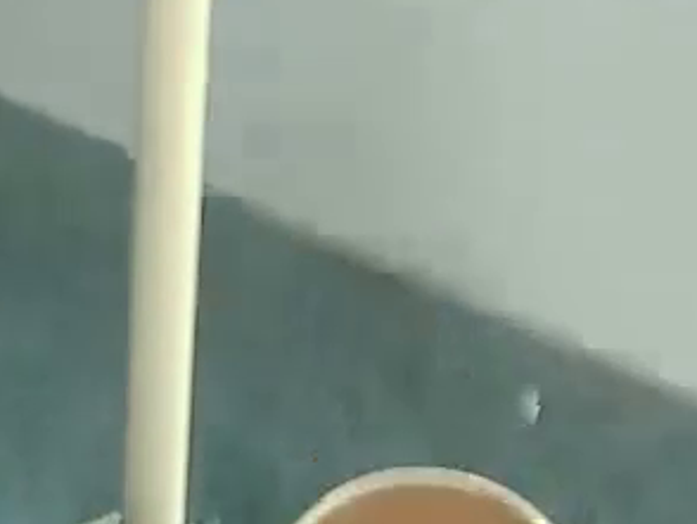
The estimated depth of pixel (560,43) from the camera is 0.459 m.
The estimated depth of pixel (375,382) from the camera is 0.552 m.
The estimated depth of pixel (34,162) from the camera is 0.676 m.
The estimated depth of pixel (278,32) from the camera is 0.521 m.
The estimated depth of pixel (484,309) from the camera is 0.568 m.
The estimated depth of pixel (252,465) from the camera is 0.503 m.
